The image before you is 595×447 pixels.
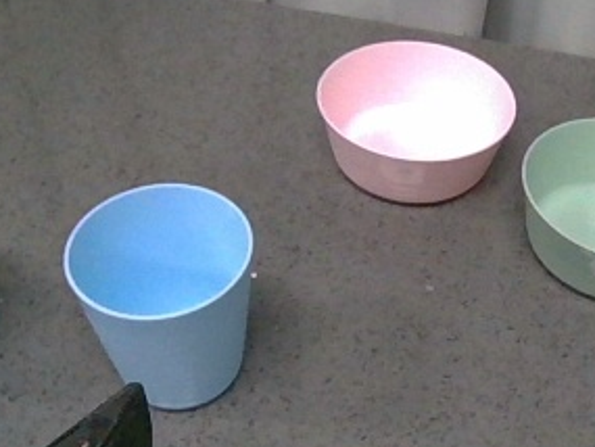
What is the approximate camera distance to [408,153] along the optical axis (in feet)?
1.731

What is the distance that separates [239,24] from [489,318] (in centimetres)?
32.5

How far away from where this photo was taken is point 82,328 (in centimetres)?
43.1

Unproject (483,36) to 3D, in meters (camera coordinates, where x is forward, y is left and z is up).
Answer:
(0.664, -0.151, 0.152)

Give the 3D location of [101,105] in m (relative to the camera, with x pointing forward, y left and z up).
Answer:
(0.566, 0.127, 0.077)

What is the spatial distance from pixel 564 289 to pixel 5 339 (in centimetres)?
28.8

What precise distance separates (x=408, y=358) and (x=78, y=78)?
0.315 metres

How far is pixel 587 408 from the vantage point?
1.267ft

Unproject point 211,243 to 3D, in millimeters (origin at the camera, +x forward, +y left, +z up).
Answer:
(394, 39, -9)

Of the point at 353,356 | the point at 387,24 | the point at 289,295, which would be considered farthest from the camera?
the point at 387,24

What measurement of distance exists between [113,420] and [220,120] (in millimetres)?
470

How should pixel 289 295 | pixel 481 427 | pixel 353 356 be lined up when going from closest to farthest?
pixel 481 427 < pixel 353 356 < pixel 289 295

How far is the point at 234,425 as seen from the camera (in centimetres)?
38.7

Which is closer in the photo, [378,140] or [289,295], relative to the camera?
[289,295]

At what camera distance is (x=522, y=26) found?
2.094 feet

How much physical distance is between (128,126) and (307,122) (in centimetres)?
11.4

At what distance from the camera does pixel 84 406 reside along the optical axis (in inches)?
15.64

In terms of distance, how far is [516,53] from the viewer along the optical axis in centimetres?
61.6

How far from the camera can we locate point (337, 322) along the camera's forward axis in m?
0.428

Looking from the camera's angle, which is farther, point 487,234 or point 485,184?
point 485,184

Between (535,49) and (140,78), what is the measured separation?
0.292 m

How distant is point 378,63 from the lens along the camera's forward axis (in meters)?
0.534

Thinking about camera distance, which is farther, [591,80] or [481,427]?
[591,80]
